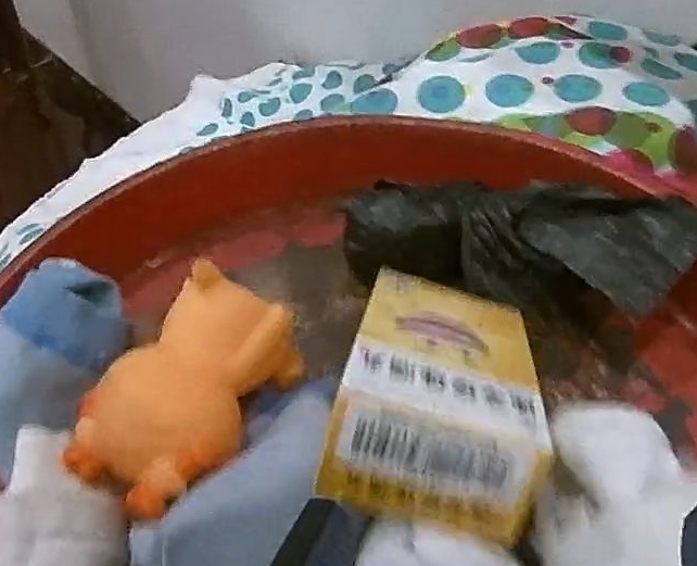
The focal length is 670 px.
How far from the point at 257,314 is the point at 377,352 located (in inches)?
2.23

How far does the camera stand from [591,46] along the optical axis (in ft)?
1.121

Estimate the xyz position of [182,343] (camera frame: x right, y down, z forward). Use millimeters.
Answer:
(-52, 18, 205)

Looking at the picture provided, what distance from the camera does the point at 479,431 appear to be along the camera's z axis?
0.144 meters

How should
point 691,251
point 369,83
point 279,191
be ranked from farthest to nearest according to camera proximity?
point 369,83, point 279,191, point 691,251

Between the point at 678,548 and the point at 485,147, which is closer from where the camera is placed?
the point at 678,548

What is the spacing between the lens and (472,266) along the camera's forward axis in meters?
0.229

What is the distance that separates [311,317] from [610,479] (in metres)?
0.144

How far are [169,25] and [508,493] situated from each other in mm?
1047

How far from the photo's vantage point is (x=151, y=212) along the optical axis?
0.289 meters

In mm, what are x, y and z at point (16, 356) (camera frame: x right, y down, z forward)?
(-116, 22, 209)

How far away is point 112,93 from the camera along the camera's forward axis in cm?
151.1

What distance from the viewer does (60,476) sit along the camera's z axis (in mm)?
192

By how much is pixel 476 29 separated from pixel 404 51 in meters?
0.222

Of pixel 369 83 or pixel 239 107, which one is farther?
pixel 239 107

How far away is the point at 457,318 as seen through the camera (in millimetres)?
200

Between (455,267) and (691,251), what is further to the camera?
(455,267)

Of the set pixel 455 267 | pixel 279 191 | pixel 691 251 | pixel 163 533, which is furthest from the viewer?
pixel 279 191

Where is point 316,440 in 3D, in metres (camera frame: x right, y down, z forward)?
(-0.010, 0.045, 0.188)

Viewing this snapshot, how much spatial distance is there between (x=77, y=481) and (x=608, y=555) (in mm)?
157

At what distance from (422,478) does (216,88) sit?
0.630 meters

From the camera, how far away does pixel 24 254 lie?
257 mm

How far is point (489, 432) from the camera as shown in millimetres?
144
